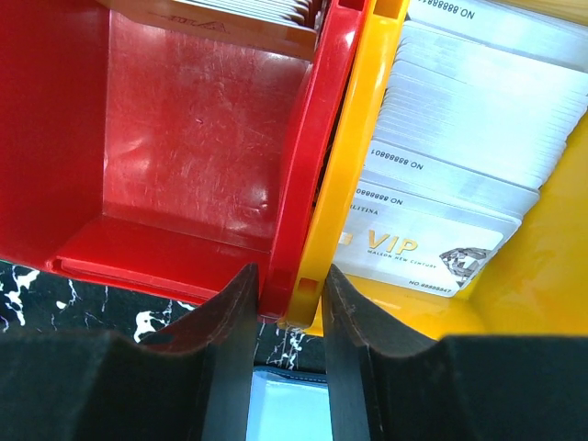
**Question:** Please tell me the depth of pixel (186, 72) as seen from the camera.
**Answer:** 17.3 cm

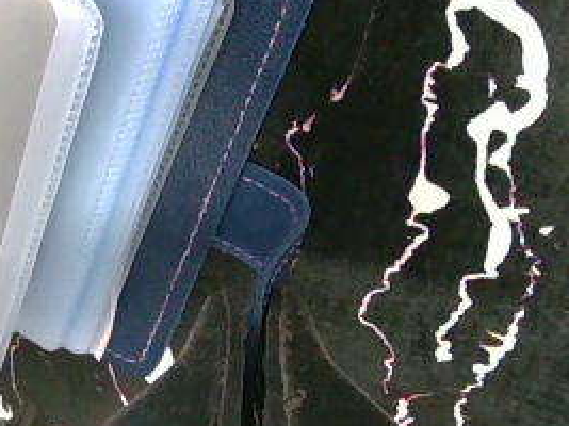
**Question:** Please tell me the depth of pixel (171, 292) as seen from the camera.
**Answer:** 17.2 cm

